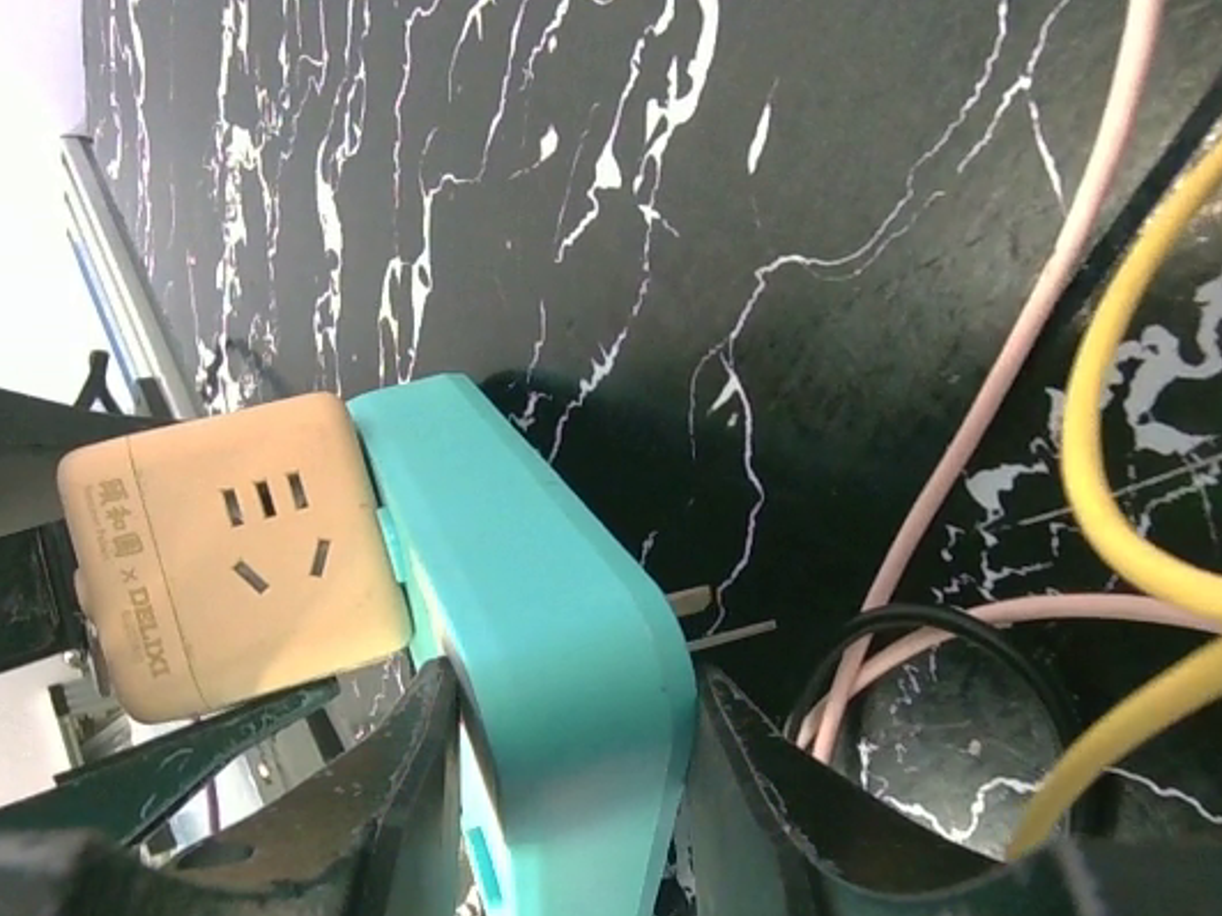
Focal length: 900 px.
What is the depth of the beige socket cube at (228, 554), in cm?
17.9
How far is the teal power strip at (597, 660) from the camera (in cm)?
12.2
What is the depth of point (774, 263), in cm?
14.7
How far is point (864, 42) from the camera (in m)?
0.126
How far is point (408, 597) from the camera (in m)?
0.186
